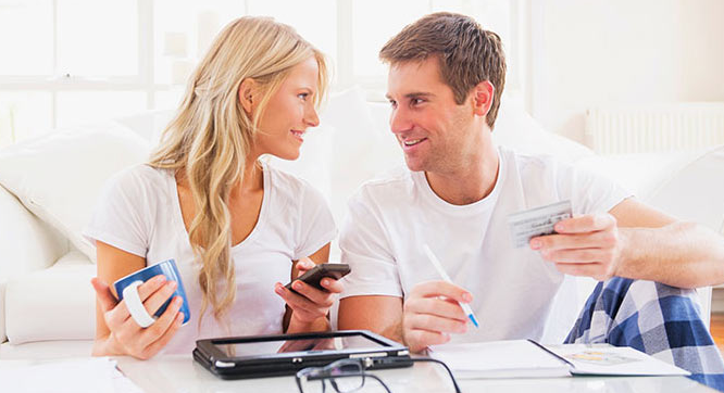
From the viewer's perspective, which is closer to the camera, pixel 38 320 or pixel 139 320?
pixel 139 320

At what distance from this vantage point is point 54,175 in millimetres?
2124

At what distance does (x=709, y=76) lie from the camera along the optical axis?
386 cm

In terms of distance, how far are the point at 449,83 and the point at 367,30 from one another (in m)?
2.21

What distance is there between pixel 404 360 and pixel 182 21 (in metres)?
2.92

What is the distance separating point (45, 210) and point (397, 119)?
105 cm

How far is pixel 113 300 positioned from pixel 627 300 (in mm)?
765

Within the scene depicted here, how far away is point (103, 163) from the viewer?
219 cm

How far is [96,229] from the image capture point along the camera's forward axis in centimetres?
131

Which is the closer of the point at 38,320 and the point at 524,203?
the point at 524,203

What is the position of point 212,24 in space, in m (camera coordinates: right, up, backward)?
(-0.58, 0.67, -3.14)

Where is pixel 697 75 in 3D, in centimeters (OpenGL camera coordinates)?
(159, 57, -386)

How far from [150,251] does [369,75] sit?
95.6 inches

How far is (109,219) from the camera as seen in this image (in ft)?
4.32

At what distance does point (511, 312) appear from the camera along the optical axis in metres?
1.44

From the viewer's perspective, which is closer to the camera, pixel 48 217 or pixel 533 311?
pixel 533 311

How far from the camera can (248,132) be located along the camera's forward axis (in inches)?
57.9

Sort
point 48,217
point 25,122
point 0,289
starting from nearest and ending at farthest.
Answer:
1. point 0,289
2. point 48,217
3. point 25,122

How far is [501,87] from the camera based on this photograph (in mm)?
1646

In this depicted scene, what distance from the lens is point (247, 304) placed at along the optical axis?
1407 millimetres

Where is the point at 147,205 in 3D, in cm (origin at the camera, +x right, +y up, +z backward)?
(-36, -2, -135)

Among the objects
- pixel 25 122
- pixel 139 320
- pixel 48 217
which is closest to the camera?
pixel 139 320

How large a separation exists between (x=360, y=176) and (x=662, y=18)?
87.1 inches
